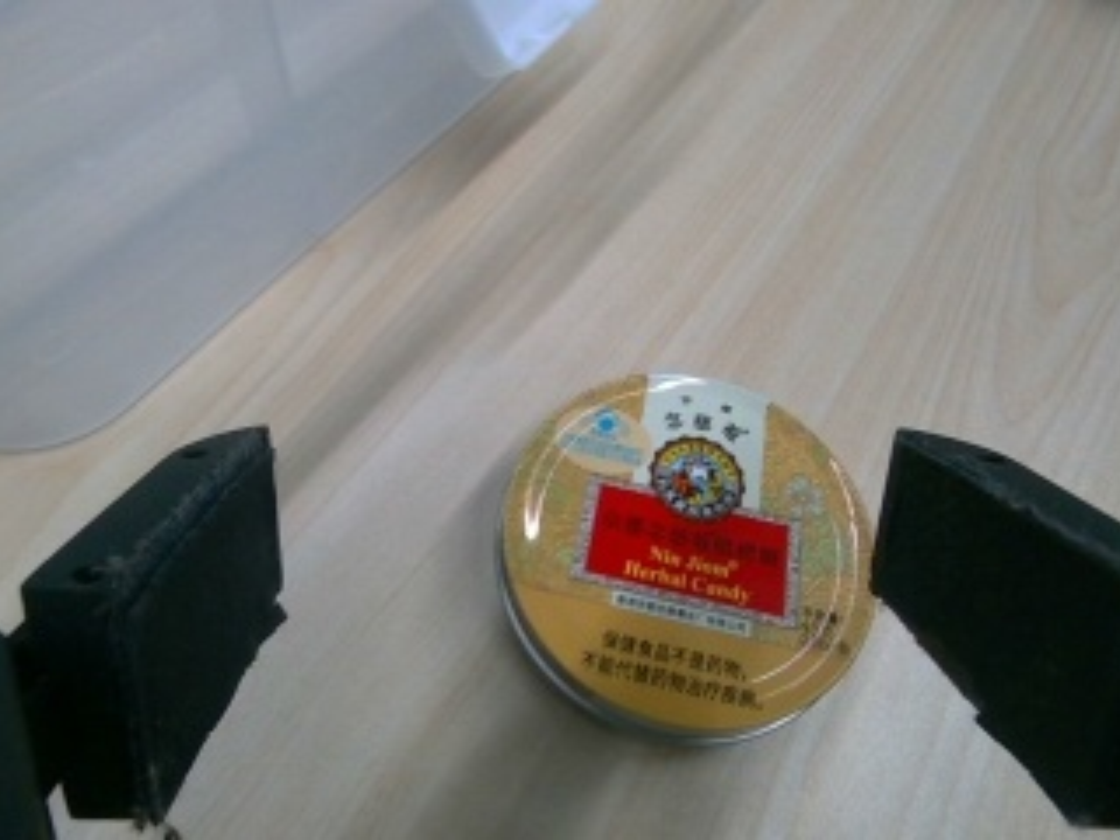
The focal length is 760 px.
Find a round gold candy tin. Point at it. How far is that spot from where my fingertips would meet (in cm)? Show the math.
Where the fingertips would meet: pixel (576, 470), depth ≈ 11.4 cm
Round gold candy tin: pixel (687, 530), depth ≈ 14.1 cm
Forward = object depth − fingertip depth = 14.1 − 11.4 = 2.7 cm
Right of the fingertips ≈ 2.3 cm
Down from the fingertips ≈ 1.3 cm
Distance = √(forward² + right² + down²) = √(2.7² + 2.3² + 1.3²) = 3.8 cm
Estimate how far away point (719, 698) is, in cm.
12.6
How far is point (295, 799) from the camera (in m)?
0.138
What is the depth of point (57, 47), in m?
0.238
